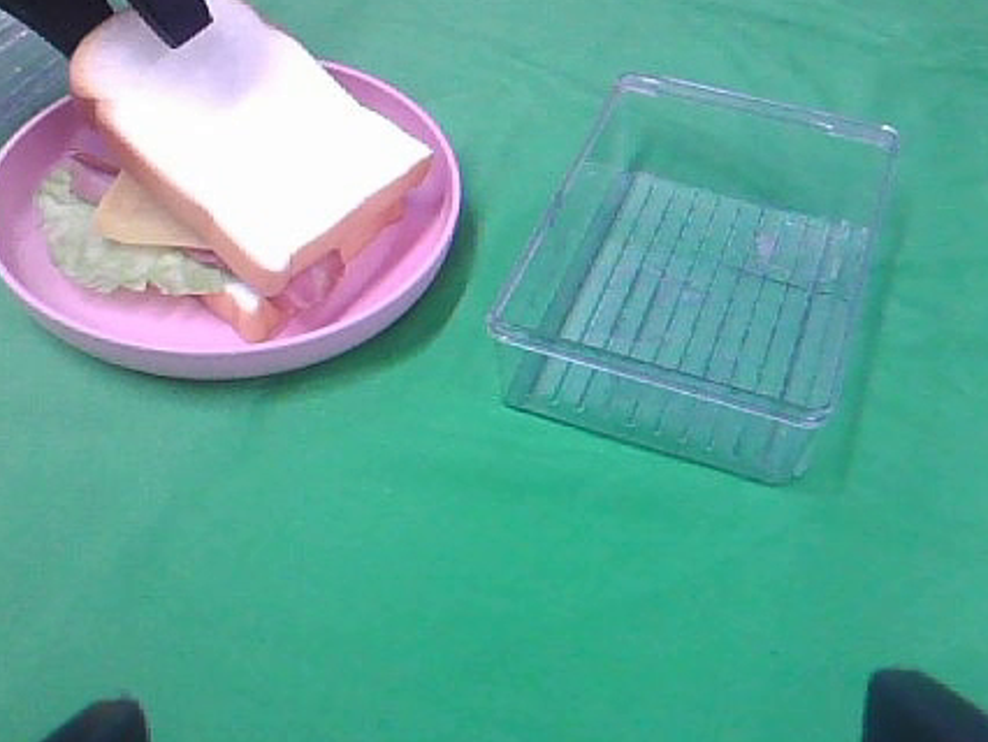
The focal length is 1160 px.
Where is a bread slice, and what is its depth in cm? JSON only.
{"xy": [230, 124], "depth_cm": 48.3}
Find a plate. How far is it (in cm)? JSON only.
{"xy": [154, 332], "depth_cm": 47.9}
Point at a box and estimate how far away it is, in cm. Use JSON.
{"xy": [680, 307], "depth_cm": 51.2}
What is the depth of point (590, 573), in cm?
42.0
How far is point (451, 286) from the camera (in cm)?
51.4
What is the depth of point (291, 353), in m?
0.456
